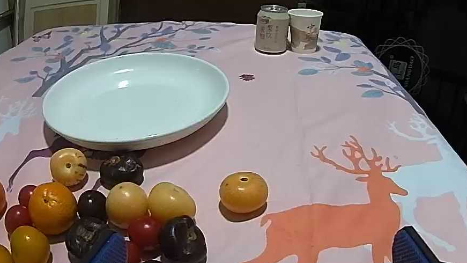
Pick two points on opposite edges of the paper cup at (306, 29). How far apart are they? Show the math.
Actual span: about 9.1 cm
Opposite edges: (306, 8), (306, 52)
Apparent span = 52 - 8 = 44 px
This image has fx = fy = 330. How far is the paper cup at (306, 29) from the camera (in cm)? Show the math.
Distance from the camera = focal length * actual span / apparent span = 330 * 9.1 / 44 = 68.2 cm
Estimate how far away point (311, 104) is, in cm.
48.3
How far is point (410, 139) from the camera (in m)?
0.417
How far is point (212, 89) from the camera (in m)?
0.462
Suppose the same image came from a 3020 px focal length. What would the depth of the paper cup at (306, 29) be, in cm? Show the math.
Distance from the camera = focal length * actual span / apparent span = 3020 * 9.1 / 44 = 624.6 cm
